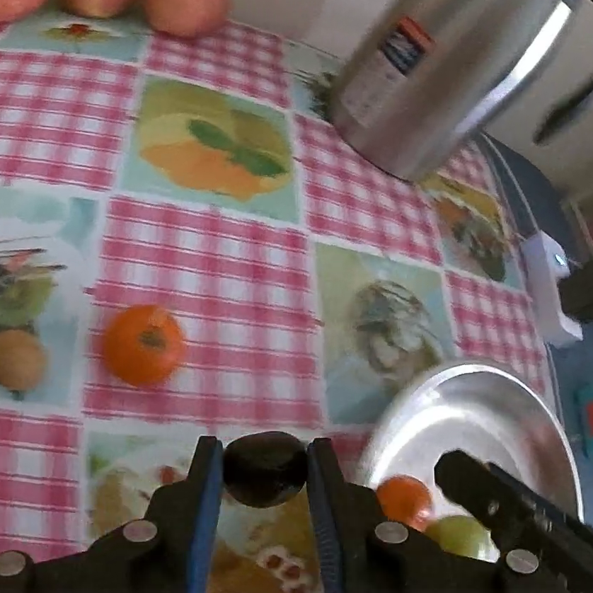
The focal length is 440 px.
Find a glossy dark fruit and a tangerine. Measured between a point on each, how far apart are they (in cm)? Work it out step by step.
Glossy dark fruit: pixel (265, 467), depth ≈ 12.3 cm
Tangerine: pixel (144, 342), depth ≈ 17.3 cm
Offset in the image plane ≈ 6.0 cm
Depth offset = 17.3 − 12.3 = 5.0 cm
Total distance = √(offset in the image plane² + depth offset²) = √(6.0² + 5.0²) = 7.8 cm
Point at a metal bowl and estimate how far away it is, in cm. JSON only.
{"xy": [473, 406], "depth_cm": 26.7}
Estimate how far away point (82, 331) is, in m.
0.193
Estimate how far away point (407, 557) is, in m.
0.070
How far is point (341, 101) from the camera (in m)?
0.317
